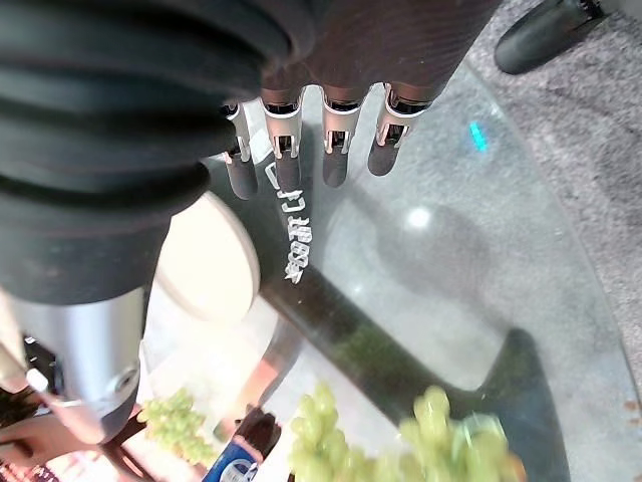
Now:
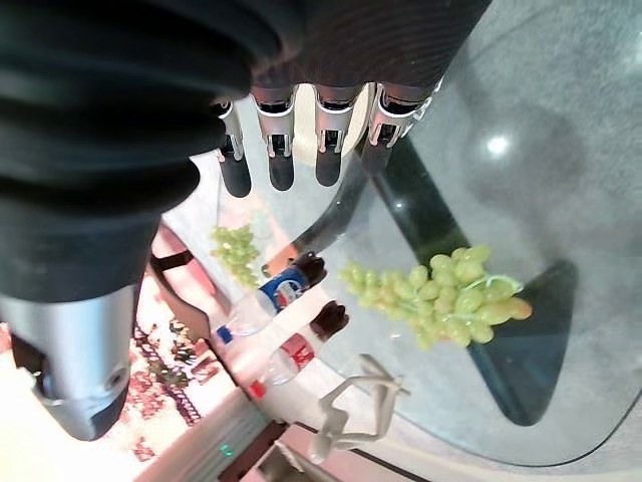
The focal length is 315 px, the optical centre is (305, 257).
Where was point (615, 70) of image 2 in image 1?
[472, 162]
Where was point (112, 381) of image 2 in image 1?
on the gripper
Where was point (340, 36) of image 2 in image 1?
on the gripper
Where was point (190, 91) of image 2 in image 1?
on the gripper
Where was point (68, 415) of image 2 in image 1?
on the gripper
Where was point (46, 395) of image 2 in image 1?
on the gripper
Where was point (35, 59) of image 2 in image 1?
on the gripper
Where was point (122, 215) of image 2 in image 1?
on the gripper
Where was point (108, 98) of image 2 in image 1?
on the gripper
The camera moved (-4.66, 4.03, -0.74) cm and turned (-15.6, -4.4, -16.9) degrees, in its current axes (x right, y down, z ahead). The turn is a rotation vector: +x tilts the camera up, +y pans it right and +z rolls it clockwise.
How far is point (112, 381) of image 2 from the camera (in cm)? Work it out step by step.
In image 1: it moves with the camera, so can't triangulate
Estimated depth ≈ 7.1 cm
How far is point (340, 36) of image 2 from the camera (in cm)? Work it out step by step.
In image 1: it moves with the camera, so can't triangulate
Estimated depth ≈ 6.7 cm
